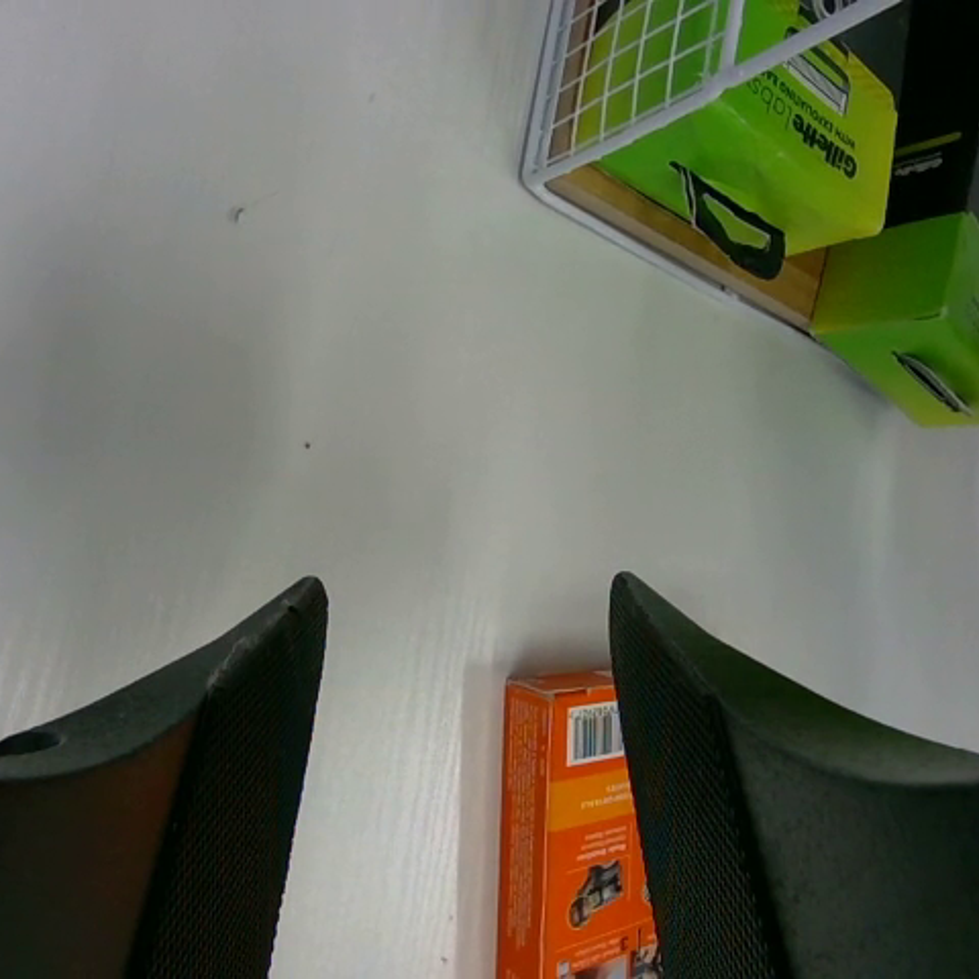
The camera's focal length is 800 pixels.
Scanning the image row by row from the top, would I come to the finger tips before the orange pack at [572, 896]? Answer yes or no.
yes
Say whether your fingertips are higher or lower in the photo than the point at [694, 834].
higher
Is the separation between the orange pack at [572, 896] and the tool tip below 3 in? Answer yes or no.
no
